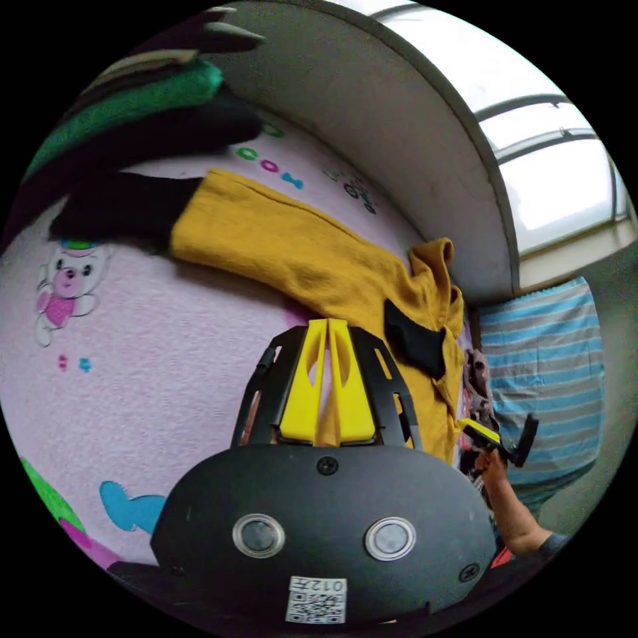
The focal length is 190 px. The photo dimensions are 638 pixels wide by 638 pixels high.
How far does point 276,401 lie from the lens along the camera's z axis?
7.3 cm

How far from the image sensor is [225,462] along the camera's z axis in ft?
0.15

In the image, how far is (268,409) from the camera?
6.9 centimetres

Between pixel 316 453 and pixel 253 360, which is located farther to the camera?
pixel 253 360

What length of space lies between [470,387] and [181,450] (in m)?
1.08

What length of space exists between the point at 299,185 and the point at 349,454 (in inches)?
17.49

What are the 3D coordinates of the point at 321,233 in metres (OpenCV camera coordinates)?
(0.001, -0.158, 0.301)

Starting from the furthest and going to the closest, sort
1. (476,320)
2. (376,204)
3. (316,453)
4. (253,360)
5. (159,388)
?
(476,320), (376,204), (253,360), (159,388), (316,453)

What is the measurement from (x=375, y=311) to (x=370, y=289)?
0.139ft

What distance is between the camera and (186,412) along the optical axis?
14.6 cm

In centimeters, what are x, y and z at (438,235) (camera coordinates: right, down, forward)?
(60.2, -45.5, 77.4)

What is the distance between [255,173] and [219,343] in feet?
1.03

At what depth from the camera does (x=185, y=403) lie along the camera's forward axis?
148 mm

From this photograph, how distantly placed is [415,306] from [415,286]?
5.0 cm

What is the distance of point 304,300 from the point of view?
23.4 centimetres

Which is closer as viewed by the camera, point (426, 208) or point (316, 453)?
point (316, 453)

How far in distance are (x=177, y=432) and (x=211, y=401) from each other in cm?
5.1

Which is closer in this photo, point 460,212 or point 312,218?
point 312,218

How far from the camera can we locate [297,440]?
6.1cm

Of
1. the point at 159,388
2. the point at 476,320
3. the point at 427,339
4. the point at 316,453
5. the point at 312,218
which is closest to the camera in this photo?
the point at 316,453

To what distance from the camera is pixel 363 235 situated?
0.43 metres

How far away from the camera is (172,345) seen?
0.15 metres

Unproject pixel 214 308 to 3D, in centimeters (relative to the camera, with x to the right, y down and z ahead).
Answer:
(-11.9, -1.9, 19.0)
